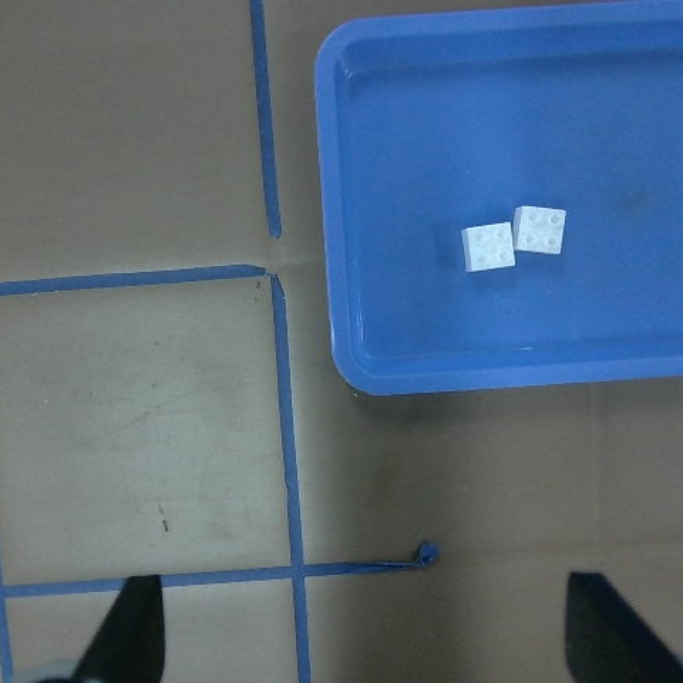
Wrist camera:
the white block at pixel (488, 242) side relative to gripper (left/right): Right.
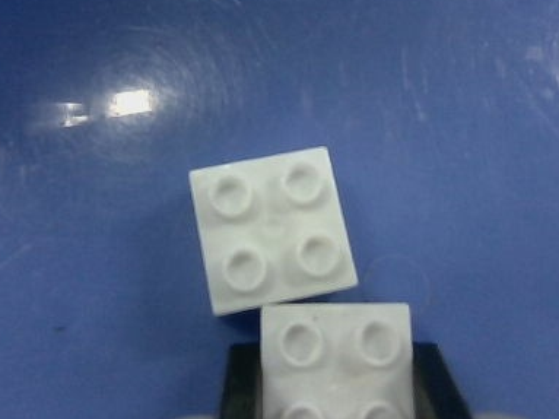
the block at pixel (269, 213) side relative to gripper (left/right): Left.
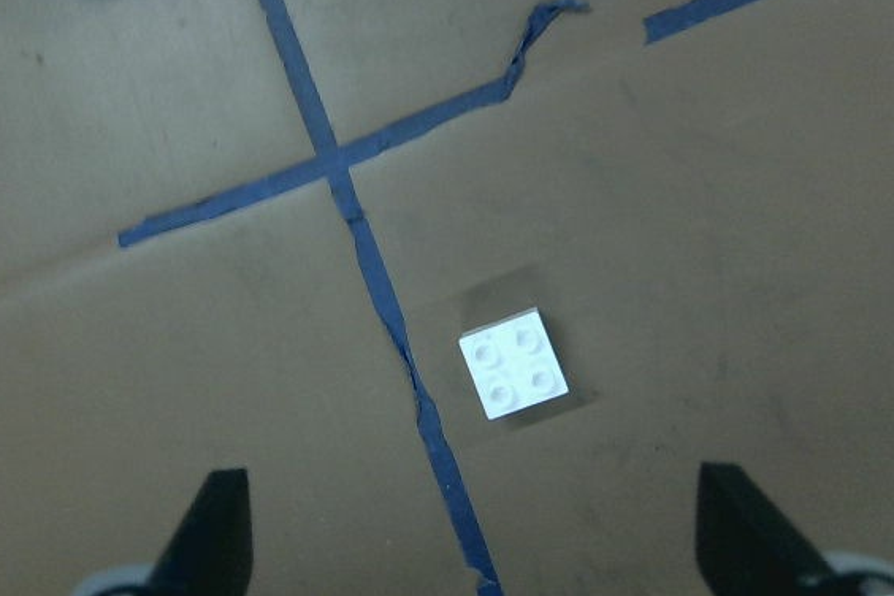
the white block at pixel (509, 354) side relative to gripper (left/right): Right.
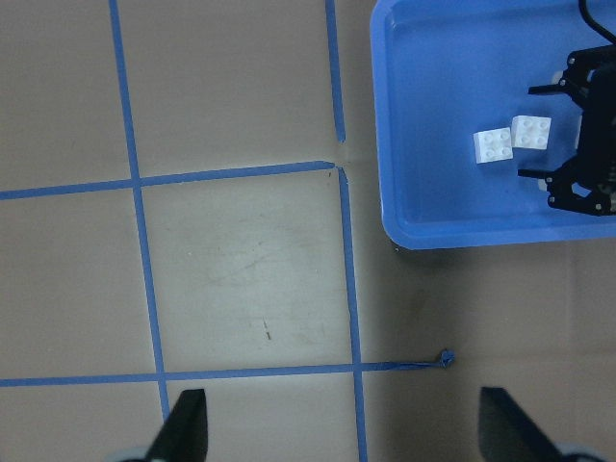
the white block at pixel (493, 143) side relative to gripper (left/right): Right.
